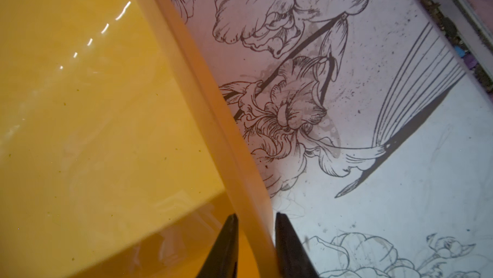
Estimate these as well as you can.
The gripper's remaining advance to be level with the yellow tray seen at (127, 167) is 6.8 centimetres.
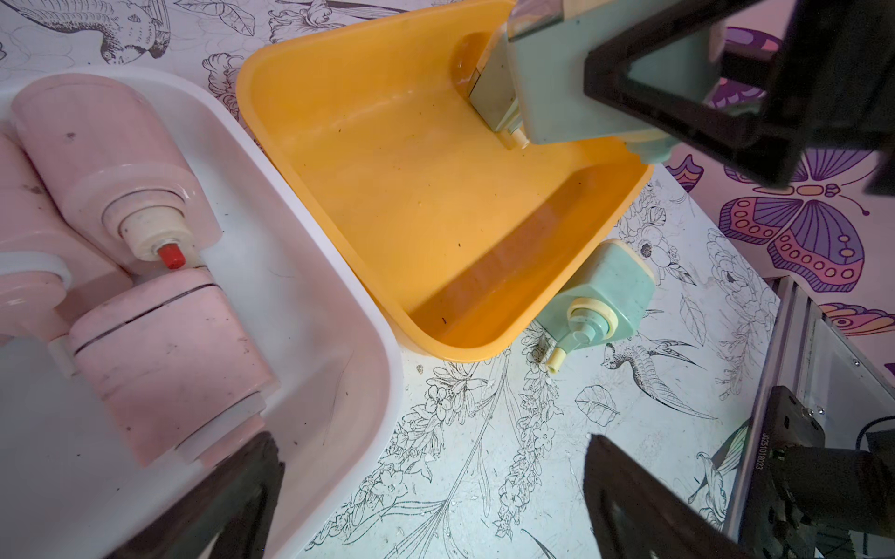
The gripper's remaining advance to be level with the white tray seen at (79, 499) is 3.1 centimetres.
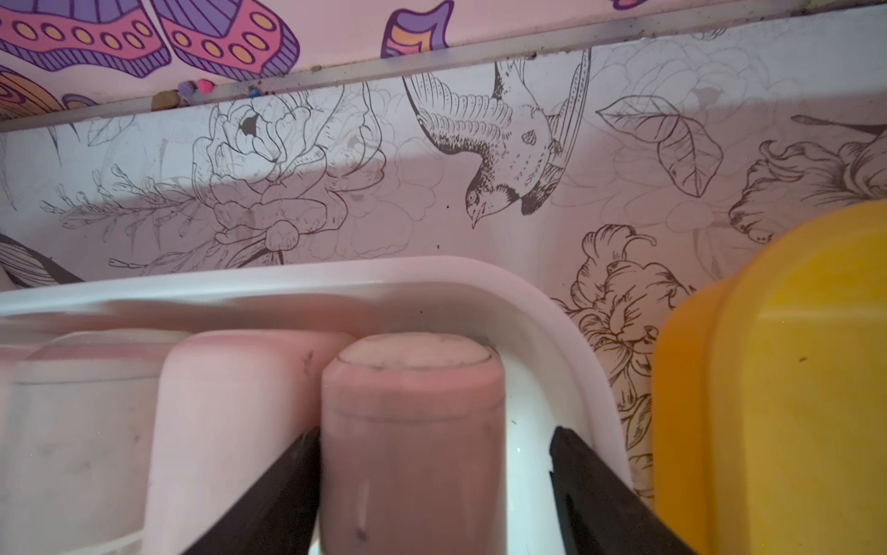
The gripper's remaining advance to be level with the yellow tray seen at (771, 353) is 4.4 centimetres.
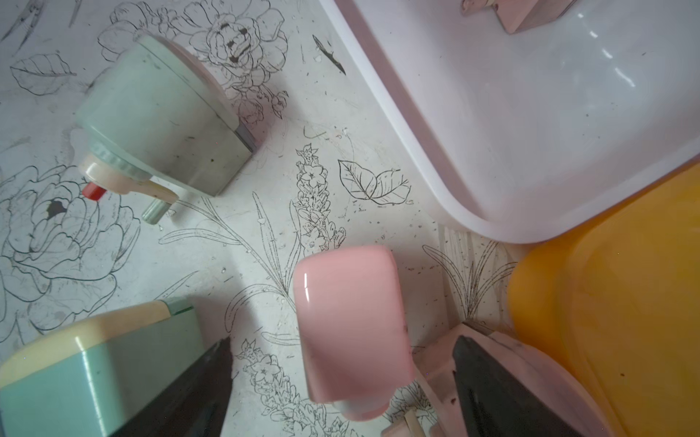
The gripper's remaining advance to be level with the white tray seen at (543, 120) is 17.0 centimetres.
